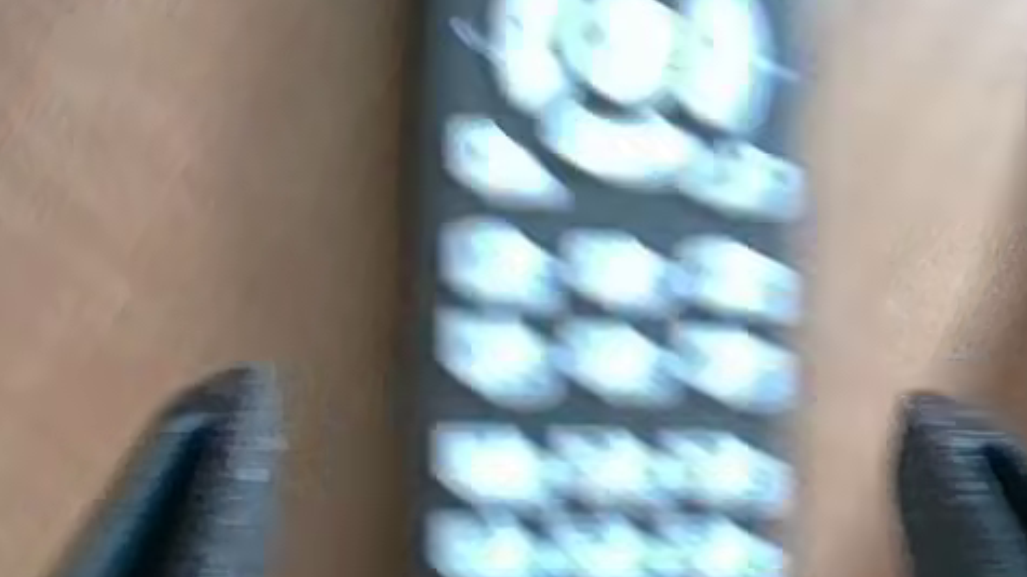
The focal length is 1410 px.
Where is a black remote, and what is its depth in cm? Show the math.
Position in the image: (610, 316)
Edges: (414, 302), (797, 314)
Apparent size = √((797 − 414)² + (314 − 302)²) = 383 px
Actual size ≈ 5.2 cm
Distance = focal length × actual size / apparent size = 1410 × 5.2 / 383 = 19.1 cm
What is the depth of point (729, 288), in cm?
18.6
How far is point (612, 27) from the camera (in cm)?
17.8
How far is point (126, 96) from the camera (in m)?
0.188
